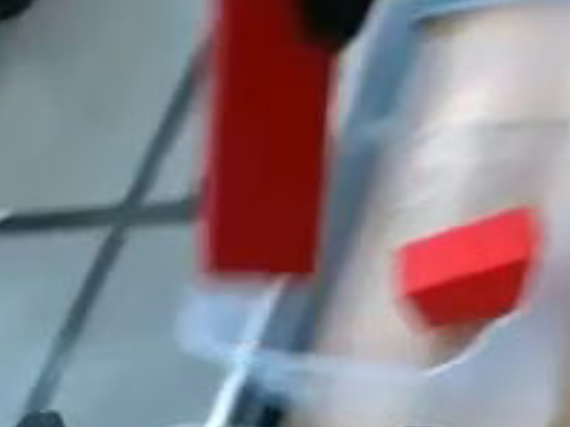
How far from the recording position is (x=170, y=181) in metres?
2.229

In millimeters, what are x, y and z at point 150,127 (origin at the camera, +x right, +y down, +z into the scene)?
(-353, -219, 2433)

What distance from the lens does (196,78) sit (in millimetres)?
2457

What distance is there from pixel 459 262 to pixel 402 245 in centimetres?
3.4

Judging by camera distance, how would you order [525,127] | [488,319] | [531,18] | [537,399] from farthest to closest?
[531,18] > [525,127] > [488,319] > [537,399]

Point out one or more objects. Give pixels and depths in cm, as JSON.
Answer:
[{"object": "red block", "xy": [468, 267], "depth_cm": 38.9}]

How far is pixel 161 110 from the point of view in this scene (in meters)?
2.456

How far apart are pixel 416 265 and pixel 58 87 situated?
8.559ft

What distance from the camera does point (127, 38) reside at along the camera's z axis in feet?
9.190

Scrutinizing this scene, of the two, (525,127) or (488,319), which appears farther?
(525,127)

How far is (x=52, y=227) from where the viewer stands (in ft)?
7.853

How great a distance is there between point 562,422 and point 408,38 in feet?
0.852

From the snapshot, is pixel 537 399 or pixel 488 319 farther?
pixel 488 319

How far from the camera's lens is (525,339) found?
1.070ft

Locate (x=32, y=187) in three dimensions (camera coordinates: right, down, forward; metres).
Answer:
(-0.705, -0.070, 2.576)

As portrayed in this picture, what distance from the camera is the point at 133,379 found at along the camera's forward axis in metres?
1.870

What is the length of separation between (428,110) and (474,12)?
0.228 ft

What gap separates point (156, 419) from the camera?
1.770 m
